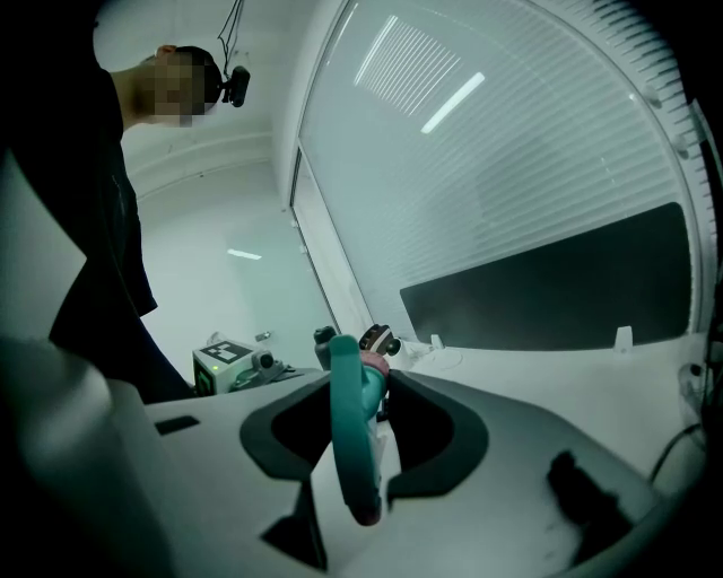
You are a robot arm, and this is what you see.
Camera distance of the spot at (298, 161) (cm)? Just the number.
121.0
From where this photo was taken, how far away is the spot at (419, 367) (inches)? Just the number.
20.6
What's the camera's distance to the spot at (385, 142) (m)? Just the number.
0.499
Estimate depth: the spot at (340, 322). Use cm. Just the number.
167.5
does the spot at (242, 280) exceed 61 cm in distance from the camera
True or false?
True
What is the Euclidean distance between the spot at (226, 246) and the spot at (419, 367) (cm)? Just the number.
199.9
